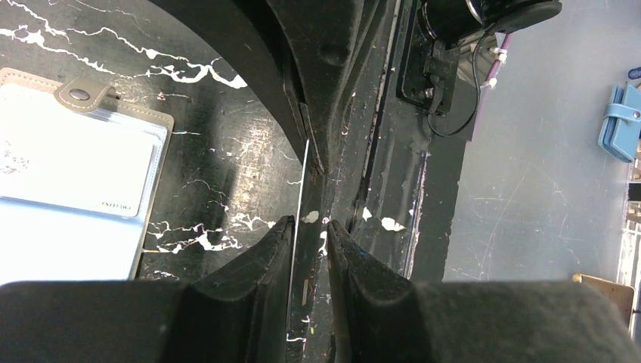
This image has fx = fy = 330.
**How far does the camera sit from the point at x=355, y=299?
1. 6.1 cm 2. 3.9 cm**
1.

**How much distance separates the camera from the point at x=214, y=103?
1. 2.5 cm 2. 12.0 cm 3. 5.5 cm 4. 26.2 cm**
4.

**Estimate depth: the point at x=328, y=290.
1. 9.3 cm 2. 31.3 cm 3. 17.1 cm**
2.

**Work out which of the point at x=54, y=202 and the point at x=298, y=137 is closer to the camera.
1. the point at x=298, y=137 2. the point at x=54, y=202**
1.

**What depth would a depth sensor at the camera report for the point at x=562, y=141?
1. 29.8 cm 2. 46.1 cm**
2.

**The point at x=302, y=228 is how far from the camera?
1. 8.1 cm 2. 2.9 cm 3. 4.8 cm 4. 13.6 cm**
4.

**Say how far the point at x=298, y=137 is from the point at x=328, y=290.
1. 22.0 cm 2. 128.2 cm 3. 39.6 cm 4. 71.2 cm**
1.

